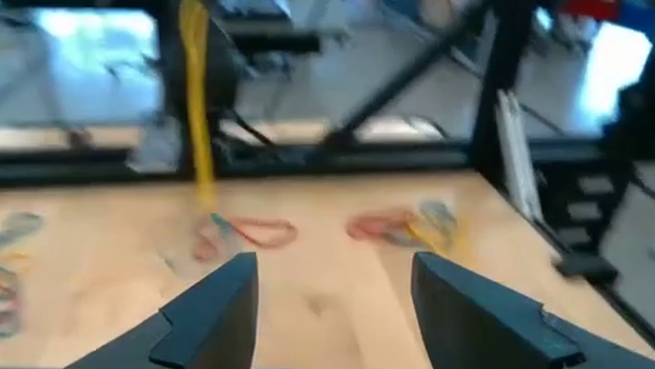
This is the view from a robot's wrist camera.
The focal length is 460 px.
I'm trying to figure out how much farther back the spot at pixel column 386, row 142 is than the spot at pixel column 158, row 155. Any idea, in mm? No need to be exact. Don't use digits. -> ninety-six millimetres
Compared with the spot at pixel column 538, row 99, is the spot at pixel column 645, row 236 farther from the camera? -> nope
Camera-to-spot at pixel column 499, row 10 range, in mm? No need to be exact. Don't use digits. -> five hundred twenty-eight millimetres
